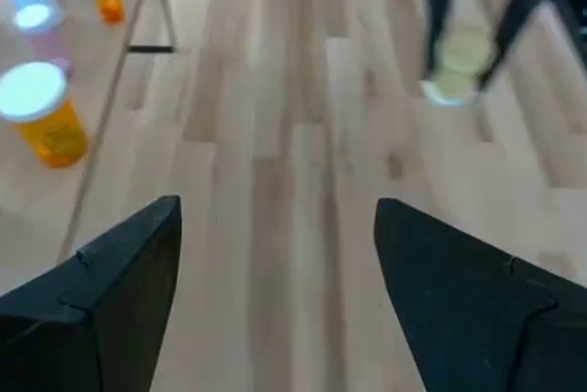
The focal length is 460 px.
Q: Moving right, would the small pink bottle at (38, 20) be retreating from the gripper? Return a boolean.
A: False
Q: Compared with the gripper, is the white cap at (30, 88) farther left? Return a boolean.
A: True
Q: To head to the white cap at (30, 88), should the small pink bottle at (38, 20) move down or up in the image?
A: Down.
